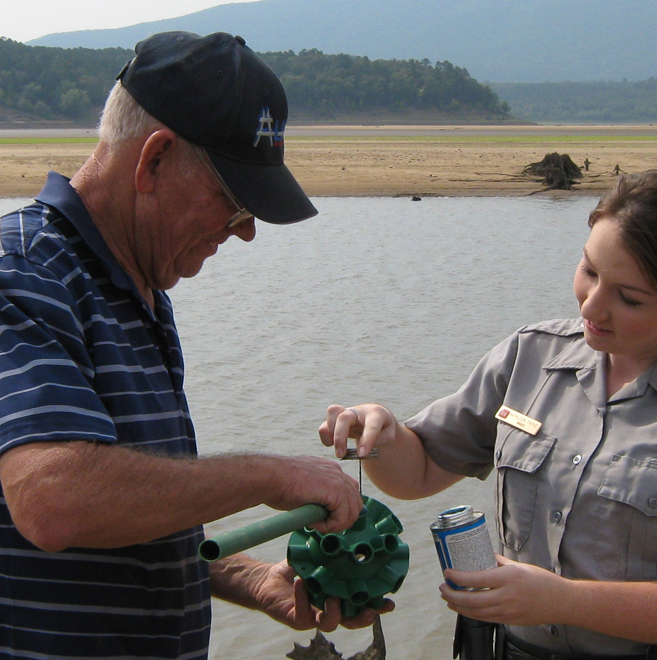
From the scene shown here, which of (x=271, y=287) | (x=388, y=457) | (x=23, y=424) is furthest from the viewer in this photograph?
(x=271, y=287)

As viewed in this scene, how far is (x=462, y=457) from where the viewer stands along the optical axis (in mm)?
2708

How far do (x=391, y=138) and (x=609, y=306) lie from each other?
60.4m

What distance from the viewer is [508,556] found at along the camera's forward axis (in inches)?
98.4

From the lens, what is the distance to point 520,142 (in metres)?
57.4

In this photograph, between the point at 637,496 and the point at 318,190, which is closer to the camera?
the point at 637,496

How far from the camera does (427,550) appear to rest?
654 cm

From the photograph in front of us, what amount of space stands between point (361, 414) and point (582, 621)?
705 mm

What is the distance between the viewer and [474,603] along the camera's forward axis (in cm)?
211

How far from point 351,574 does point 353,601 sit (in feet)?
0.19

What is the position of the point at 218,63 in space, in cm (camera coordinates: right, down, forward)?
(-21, -51, 212)

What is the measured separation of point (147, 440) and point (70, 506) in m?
0.31

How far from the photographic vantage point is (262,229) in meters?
22.2

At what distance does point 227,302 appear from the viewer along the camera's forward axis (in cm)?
1388

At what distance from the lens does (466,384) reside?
2695mm

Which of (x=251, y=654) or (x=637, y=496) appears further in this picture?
(x=251, y=654)

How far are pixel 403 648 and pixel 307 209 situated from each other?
3.85 metres

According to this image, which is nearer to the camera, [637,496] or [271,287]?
[637,496]

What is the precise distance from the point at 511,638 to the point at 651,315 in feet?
2.51

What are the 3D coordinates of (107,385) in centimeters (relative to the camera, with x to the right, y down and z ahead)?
(-39, 10, 198)

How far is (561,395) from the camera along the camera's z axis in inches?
98.1

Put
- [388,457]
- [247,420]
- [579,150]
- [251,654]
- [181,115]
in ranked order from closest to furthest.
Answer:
[181,115]
[388,457]
[251,654]
[247,420]
[579,150]

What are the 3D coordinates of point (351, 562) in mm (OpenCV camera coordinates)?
(50, 506, 2410)
